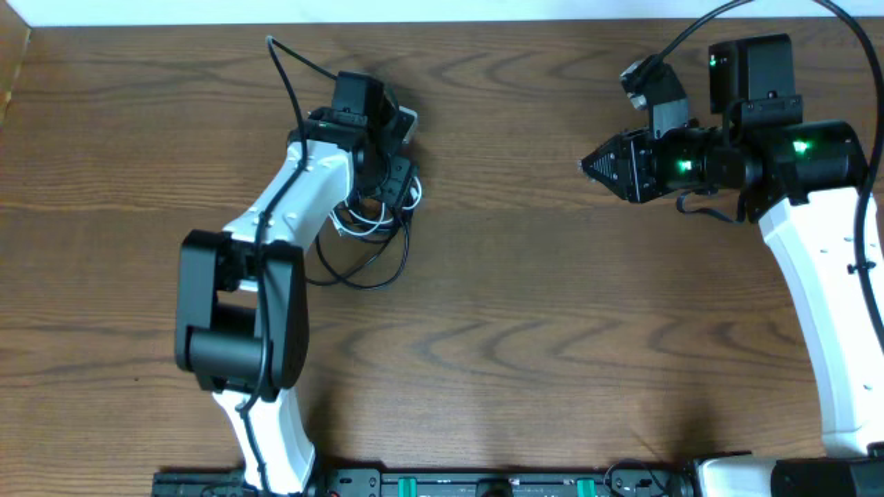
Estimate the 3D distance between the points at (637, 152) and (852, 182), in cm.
18.9
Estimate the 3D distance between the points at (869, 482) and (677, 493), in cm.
36.0
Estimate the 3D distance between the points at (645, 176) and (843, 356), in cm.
24.7
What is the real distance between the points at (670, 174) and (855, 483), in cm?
30.3
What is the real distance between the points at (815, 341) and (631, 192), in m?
0.22
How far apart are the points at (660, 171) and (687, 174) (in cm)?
2.8
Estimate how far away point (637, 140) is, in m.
0.59
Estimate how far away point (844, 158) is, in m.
0.45
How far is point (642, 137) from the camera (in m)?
0.60
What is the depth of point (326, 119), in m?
0.73
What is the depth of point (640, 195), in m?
0.60
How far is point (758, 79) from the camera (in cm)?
50.1
